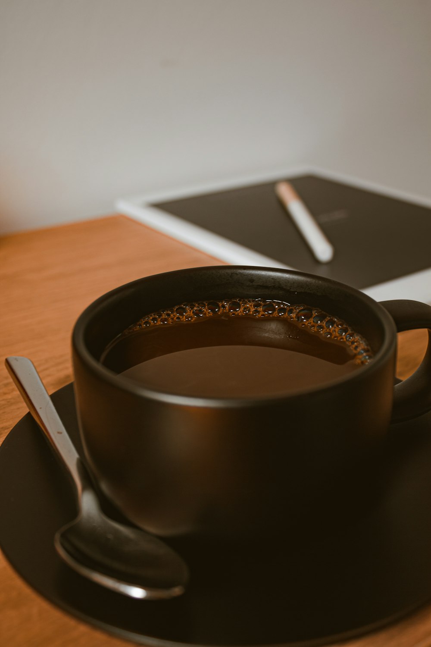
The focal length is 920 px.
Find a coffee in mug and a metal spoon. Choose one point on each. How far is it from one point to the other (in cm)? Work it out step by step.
Coffee in mug: at (236, 349), depth ≈ 29.7 cm
Metal spoon: at (90, 524), depth ≈ 25.8 cm
Offset in the image plane ≈ 6.4 cm
Depth offset = 29.7 − 25.8 = 3.9 cm
Straight-line distance = √(offset in the image plane² + depth offset²) = √(6.4² + 3.9²) = 7.5 cm
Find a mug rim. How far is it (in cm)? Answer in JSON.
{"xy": [219, 400], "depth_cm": 23.6}
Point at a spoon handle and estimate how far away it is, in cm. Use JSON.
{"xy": [45, 413], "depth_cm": 30.8}
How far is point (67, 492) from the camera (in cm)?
27.9
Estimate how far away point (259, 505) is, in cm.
24.7
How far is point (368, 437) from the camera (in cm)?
25.6
